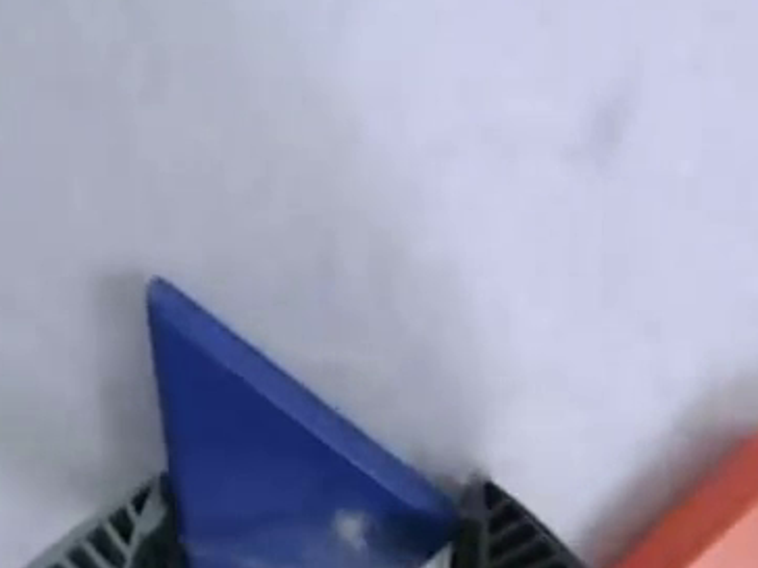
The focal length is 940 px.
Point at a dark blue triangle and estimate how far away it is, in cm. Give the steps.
Location: (302, 519)
Opposite edges: (179, 516), (427, 482)
Span in the image = √((427 − 179)² + (516 − 482)²) = 250 px
Real span ≈ 3.0 cm
Depth = focal length × real span / span in the image = 940 × 3.0 / 250 = 11.3 cm
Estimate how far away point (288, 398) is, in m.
0.107
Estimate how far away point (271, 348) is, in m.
0.112
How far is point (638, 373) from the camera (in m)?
0.114
